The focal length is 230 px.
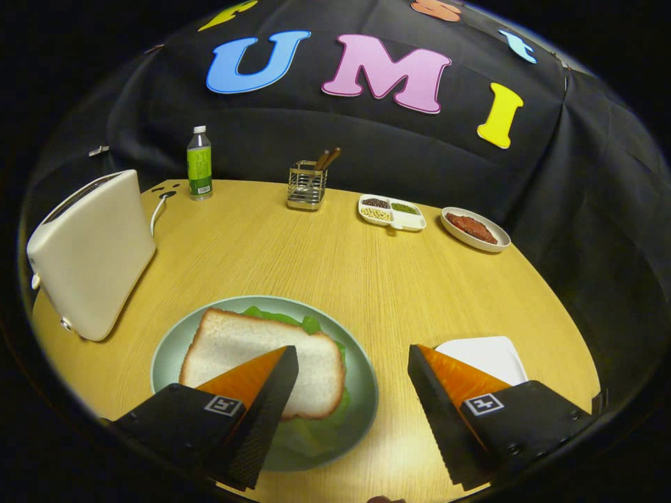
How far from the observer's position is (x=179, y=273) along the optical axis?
0.283 meters

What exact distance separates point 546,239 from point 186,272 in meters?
1.084

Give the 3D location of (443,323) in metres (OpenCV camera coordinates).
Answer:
(0.143, 0.110, 0.269)

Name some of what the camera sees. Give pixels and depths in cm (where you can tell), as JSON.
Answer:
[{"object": "white tray", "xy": [491, 355], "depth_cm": 21.1}, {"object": "green-labelled bottle", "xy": [199, 164], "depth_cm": 44.5}, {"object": "cream toaster", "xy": [93, 251]}, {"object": "pale green plate", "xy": [362, 381], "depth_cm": 17.4}]

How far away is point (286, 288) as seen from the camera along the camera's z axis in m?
0.296

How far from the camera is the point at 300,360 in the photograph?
6.78 inches

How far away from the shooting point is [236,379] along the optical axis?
95mm

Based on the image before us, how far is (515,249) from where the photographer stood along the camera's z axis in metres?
0.490

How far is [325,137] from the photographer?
0.578 metres

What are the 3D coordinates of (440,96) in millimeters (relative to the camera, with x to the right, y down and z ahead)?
(284, -524, 461)

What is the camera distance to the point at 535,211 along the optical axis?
0.626 m

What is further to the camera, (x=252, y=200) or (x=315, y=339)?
(x=252, y=200)

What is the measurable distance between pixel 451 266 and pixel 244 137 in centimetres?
67.6

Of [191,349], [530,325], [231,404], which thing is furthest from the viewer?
[530,325]

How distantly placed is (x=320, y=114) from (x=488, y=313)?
0.662 metres

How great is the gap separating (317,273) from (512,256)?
1.585 ft

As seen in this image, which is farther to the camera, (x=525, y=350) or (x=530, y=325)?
(x=530, y=325)

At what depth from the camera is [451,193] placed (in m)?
0.668
